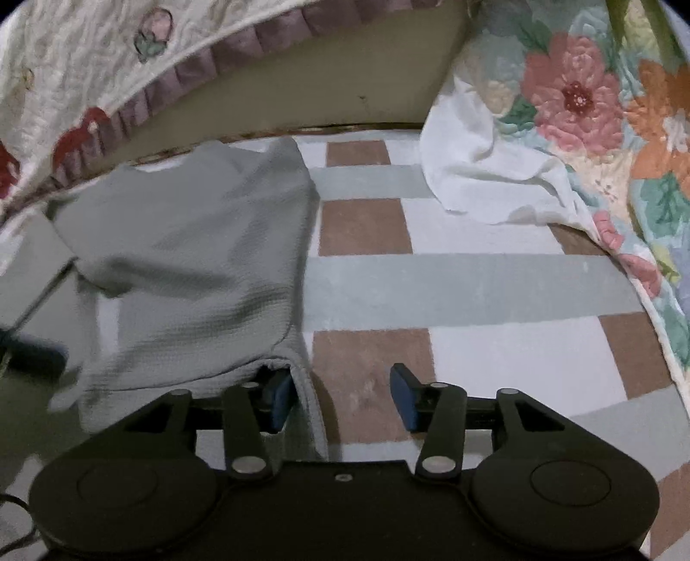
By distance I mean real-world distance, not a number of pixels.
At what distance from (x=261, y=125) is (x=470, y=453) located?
0.427 metres

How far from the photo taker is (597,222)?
0.223 m

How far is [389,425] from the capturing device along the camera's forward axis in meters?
0.153

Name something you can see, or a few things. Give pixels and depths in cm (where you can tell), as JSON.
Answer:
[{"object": "beige panel", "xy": [345, 78], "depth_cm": 32.5}, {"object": "floral quilt", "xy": [582, 99], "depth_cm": 25.1}, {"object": "checked sheet", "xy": [431, 281], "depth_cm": 21.0}, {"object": "frilled embroidered cover", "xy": [86, 65]}, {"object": "white cloth", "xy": [483, 173], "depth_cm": 28.4}]

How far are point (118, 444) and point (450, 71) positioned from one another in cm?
43.6

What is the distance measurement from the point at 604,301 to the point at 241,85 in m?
0.447

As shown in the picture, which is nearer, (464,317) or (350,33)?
(464,317)

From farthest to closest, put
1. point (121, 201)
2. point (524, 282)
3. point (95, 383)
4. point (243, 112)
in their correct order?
point (243, 112) → point (121, 201) → point (524, 282) → point (95, 383)

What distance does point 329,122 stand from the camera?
0.378 meters

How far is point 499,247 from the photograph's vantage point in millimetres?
227

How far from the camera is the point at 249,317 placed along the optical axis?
17.7 centimetres

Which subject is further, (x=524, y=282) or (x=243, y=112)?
(x=243, y=112)

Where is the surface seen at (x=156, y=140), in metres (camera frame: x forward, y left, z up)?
(0.374, 0.276, 0.234)

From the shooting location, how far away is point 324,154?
331 mm

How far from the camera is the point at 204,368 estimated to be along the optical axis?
15.9 centimetres

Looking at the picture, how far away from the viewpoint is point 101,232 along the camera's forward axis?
0.889 feet

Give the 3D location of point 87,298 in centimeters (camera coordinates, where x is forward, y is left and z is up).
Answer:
(19.2, 19.9, 0.0)

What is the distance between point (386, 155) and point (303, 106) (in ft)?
0.452
